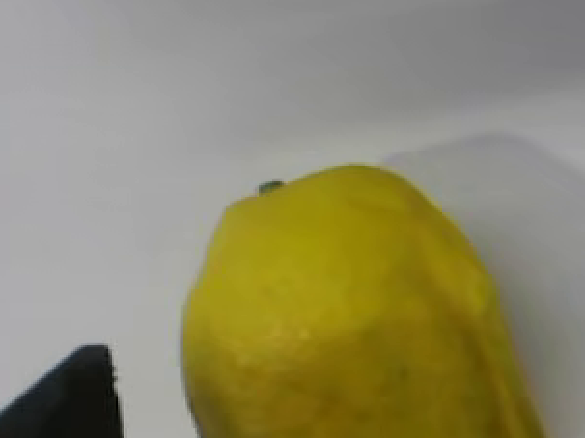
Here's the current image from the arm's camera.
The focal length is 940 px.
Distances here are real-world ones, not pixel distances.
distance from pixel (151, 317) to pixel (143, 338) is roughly 0.4cm
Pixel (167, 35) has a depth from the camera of 17.1cm.
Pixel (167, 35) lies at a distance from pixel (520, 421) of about 9.4cm.
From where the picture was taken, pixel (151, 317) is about 16.7cm away.
